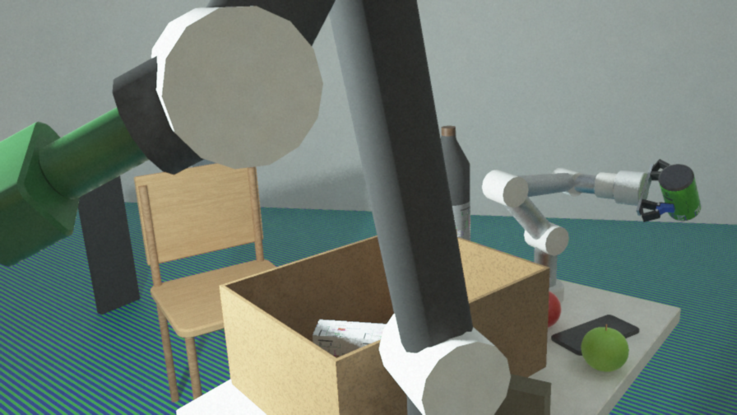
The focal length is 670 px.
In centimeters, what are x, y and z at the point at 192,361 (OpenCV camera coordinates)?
(-53.3, 46.5, 203.1)

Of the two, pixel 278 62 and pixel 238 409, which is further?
pixel 238 409

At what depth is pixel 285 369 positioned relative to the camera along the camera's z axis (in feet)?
2.929

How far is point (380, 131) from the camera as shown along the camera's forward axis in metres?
0.615

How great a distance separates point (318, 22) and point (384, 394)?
1.670 ft

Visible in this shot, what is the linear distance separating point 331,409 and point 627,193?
885mm

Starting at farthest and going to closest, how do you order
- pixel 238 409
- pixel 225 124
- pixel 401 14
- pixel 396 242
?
pixel 238 409, pixel 396 242, pixel 401 14, pixel 225 124

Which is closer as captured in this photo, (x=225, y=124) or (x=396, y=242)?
(x=225, y=124)

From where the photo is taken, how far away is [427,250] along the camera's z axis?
0.655m

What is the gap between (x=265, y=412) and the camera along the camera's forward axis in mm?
978

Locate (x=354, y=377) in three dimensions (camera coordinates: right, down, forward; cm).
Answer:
(-1.6, 20.4, 80.6)

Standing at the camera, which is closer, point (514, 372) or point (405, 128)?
point (405, 128)

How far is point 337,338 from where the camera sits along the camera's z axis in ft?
3.249

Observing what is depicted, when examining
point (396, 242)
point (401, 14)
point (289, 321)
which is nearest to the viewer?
point (401, 14)

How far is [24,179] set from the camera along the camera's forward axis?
0.459 m

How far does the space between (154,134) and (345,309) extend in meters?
0.757

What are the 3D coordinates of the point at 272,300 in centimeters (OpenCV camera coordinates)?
(-15.3, 14.9, 106.8)

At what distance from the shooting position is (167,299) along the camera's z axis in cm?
221.3

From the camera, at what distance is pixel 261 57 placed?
43.2 centimetres

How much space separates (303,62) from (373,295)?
803 millimetres

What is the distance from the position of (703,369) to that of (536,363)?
1793 mm

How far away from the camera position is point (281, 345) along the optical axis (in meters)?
0.885

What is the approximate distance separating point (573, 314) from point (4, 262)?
996 mm
